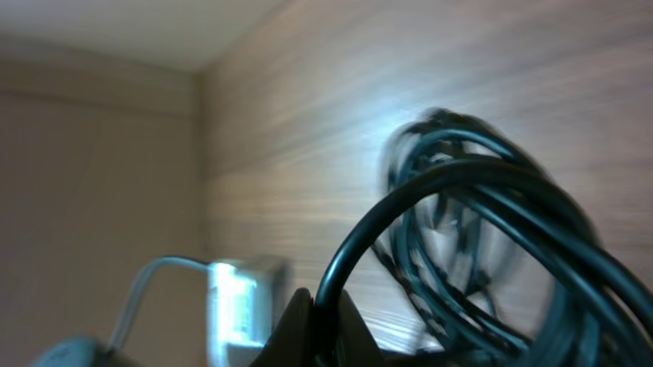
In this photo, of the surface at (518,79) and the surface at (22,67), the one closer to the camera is the surface at (518,79).
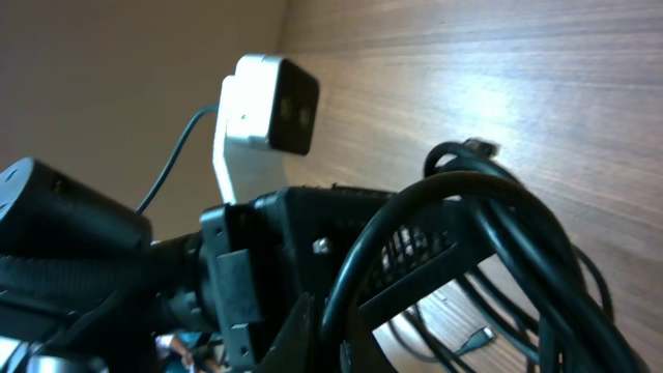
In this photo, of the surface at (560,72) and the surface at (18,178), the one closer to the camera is the surface at (18,178).
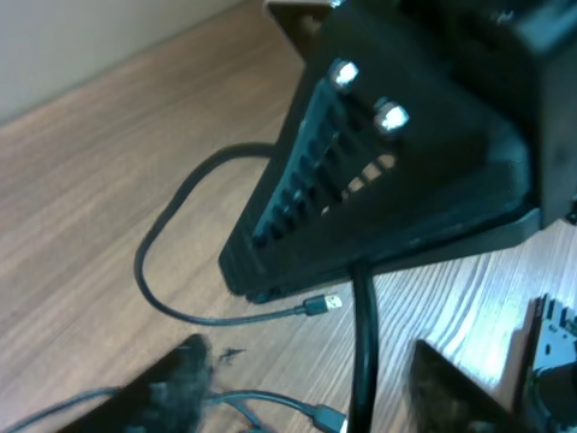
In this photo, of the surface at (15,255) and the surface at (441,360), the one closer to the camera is the surface at (441,360).
